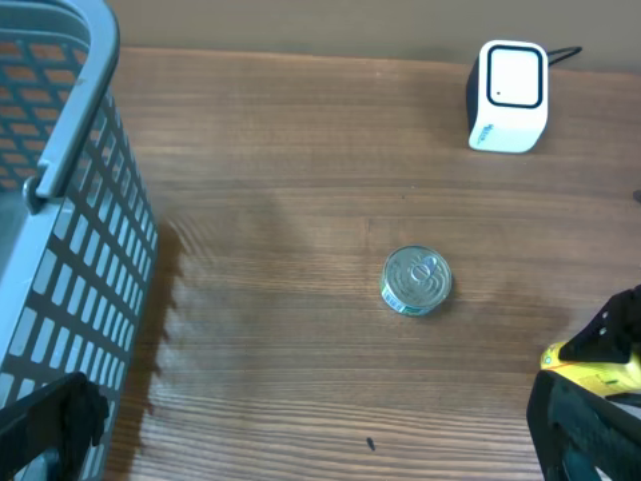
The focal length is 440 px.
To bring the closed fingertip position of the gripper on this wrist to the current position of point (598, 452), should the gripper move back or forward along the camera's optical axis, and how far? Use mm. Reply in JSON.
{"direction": "back", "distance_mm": 22}

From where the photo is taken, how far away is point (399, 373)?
464mm

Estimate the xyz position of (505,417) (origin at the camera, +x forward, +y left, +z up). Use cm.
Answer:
(44.8, -19.1, -18.3)

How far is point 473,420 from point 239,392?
0.243 metres

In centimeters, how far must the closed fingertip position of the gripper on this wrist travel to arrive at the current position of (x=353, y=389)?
38.2

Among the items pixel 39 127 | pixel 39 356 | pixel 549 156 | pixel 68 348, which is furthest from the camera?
pixel 549 156

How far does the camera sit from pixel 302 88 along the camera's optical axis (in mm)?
634

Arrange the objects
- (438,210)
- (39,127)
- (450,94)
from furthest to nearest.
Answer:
(450,94) > (438,210) > (39,127)

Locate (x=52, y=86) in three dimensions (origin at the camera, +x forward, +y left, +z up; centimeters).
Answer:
(35.6, 22.4, 12.9)

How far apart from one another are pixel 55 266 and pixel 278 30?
0.515m

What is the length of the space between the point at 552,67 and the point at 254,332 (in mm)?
598

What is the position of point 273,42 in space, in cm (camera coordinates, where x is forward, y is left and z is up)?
(66.3, 7.3, 30.5)

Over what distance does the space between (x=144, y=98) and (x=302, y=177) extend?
0.265m

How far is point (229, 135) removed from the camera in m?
0.593

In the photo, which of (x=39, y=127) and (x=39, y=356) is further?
(x=39, y=127)

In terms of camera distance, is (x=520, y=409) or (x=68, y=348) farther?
(x=520, y=409)

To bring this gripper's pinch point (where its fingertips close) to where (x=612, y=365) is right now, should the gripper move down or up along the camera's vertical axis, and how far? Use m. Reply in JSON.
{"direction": "down", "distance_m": 0.071}

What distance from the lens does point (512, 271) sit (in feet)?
1.704

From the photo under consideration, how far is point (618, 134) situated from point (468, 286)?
342 millimetres

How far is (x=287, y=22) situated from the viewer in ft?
2.079

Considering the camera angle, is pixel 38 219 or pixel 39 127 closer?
pixel 38 219

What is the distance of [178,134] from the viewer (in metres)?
0.592

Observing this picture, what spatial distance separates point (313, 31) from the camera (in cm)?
64.6

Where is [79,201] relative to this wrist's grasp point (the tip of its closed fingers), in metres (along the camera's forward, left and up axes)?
(0.189, 0.158, 0.060)

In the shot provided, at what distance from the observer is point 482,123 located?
1.821ft

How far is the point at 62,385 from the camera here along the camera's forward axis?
8.4 cm

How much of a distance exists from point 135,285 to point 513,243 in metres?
0.435
